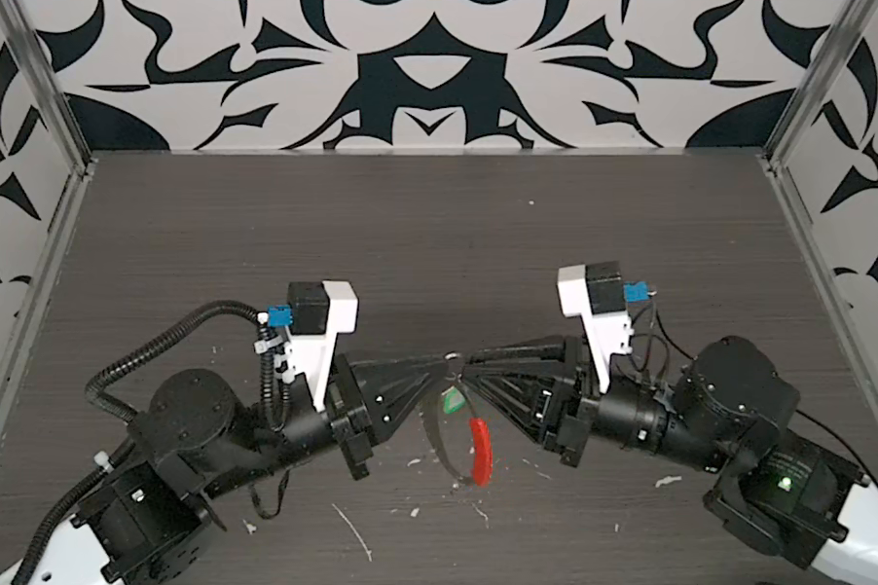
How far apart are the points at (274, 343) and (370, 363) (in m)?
0.084
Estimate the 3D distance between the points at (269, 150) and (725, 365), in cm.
91.3
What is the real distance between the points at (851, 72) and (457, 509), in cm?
85.7
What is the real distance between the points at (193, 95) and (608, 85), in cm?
66.2
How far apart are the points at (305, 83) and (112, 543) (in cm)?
79.4
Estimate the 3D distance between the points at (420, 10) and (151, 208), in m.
0.538
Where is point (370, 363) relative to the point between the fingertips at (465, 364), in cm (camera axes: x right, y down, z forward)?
-7.6, -0.5, -2.5
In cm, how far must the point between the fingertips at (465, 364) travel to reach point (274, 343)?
16.2
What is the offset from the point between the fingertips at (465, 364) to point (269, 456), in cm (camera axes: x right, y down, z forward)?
-15.0, 5.8, -5.2
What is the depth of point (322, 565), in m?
0.825
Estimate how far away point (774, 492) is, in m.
0.517
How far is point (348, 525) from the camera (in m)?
0.853
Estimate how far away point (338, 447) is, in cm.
53.5
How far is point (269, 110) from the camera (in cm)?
120.5
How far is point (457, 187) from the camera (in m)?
1.248
